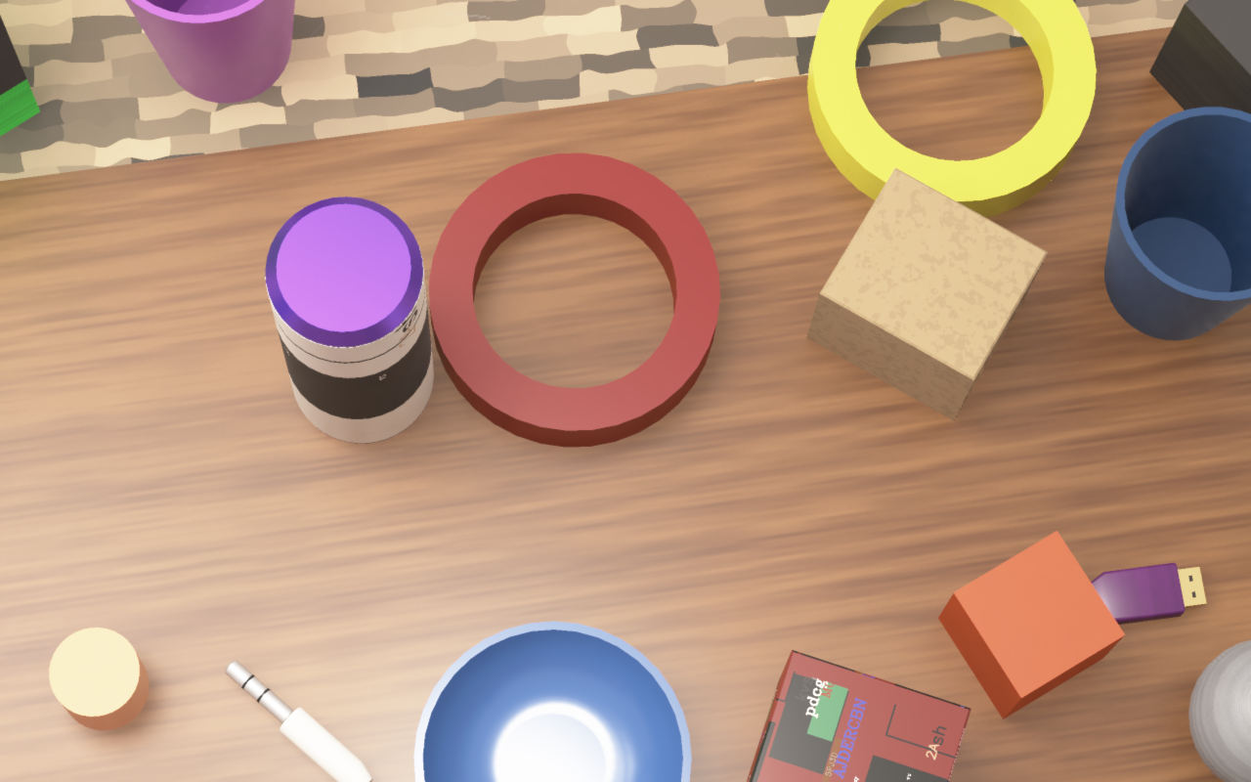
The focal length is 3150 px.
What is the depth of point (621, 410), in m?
1.156
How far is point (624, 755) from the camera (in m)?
1.141
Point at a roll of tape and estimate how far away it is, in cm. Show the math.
Pixel: (587, 195)
Opposite edges: (569, 154), (579, 446)
Size in pixels = sqrt((579 - 569)**2 + (446 - 154)**2) = 292 px
Physical size ~ 11.1 cm
Distance from the camera = focal length * physical size / size in pixels = 3150 * 11.1 / 292 = 119.7 cm
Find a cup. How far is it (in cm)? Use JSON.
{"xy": [1183, 225], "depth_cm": 120.4}
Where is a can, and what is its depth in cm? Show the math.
Pixel: (352, 318)
Opposite edges: (280, 338), (426, 301)
Size in pixels = sqrt((426 - 280)**2 + (338 - 301)**2) = 151 px
Physical size ~ 5.2 cm
Distance from the camera = focal length * physical size / size in pixels = 3150 * 5.2 / 151 = 108.5 cm
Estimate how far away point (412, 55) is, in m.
1.218
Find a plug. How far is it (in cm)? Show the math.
Pixel: (1150, 591)
Opposite edges: (1103, 599), (1203, 586)
Size in pixels = sqrt((1203 - 1103)**2 + (599 - 586)**2) = 101 px
Physical size ~ 3.8 cm
Distance from the camera = focal length * physical size / size in pixels = 3150 * 3.8 / 101 = 118.5 cm
